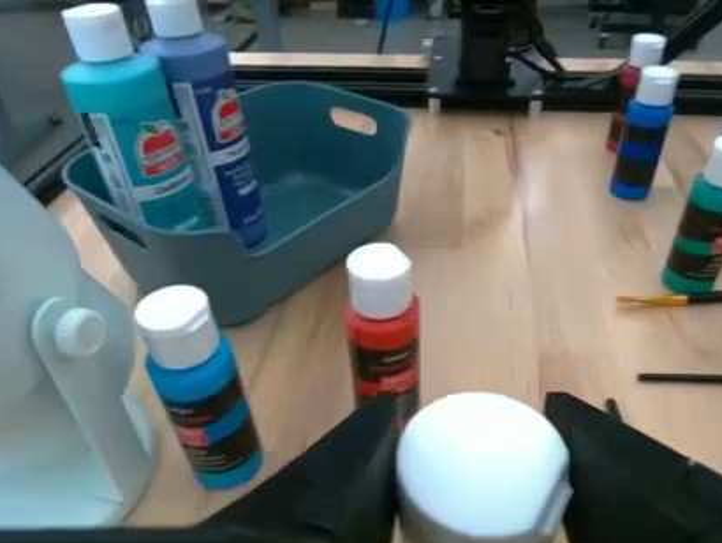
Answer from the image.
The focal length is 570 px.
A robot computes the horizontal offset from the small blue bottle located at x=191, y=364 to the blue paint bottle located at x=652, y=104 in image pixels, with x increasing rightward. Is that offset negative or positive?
Positive
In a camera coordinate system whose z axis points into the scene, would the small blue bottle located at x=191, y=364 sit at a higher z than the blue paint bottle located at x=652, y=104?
No
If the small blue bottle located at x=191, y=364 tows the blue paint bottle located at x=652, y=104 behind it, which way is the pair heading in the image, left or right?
Left
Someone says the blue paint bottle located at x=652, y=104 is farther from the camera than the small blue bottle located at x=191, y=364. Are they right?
Yes
